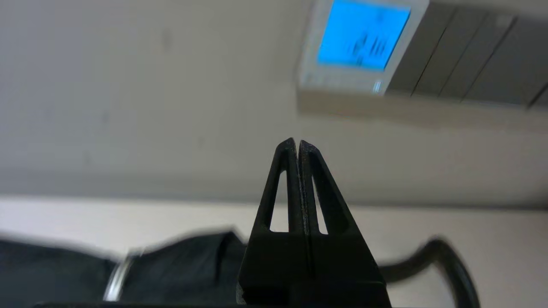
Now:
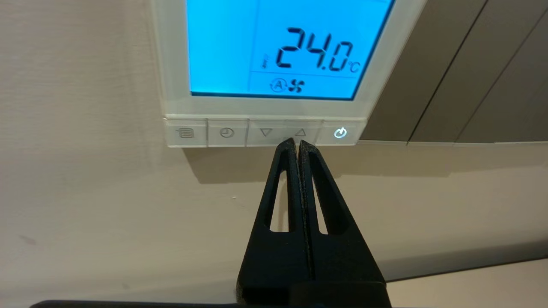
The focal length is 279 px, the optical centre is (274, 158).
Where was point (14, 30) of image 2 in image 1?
[252, 31]
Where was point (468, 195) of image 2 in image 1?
[455, 145]
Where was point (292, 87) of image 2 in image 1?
[357, 60]
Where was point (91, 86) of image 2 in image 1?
[269, 56]
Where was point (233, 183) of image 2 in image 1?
[314, 116]
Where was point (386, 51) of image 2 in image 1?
[400, 46]
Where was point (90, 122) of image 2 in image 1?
[261, 73]
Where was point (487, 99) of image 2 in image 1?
[454, 74]
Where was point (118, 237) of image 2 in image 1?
[245, 145]
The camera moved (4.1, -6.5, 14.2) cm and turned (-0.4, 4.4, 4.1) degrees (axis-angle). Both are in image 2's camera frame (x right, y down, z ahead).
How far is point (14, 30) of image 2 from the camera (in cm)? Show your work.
In image 1: (252, 31)
Lens distortion: small
Without the rotation = (252, 31) rotated by (0.4, -4.4, -4.1) degrees = (221, 30)
Parallax in x = 221 − 14 = 207 px
Pixels from centre = 221 − 274 = -53 px
Depth = (focal length × move right − pixels from centre × move ahead) / parallax = (279 × 4.1 − (-53) × 14.2) / 207 = (1143.9 − (-752.6)) / 207 = 1896.5 / 207 = 9.2 cm
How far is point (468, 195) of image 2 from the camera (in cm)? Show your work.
In image 1: (455, 145)
Lens distortion: small
Without the rotation = (455, 145) rotated by (0.4, -4.4, -4.1) degrees = (425, 132)
Parallax in y = 132 − 195 = -63 px
Pixels from centre = 132 − 158 = -26 px
Depth = (focal length × move down − pixels from centre × move ahead) / parallax = (279 × (-6.5) − (-26) × 14.2) / (-63) = (-1813.5 − (-369.2)) / (-63) = -1444.3 / (-63) = 22.9 cm
